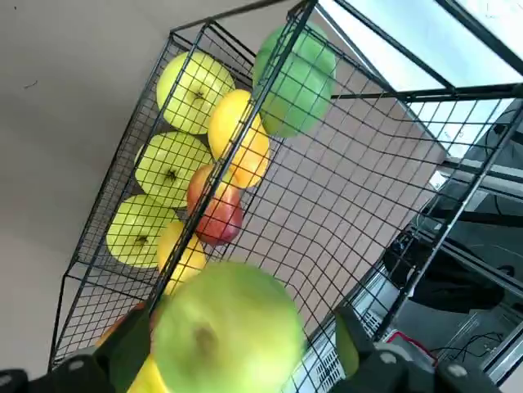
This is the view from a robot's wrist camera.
Gripper-to-green apple at (229, 331) alignment offset, please. In millimetres, please.
=> left: 7 mm, down: 5 mm
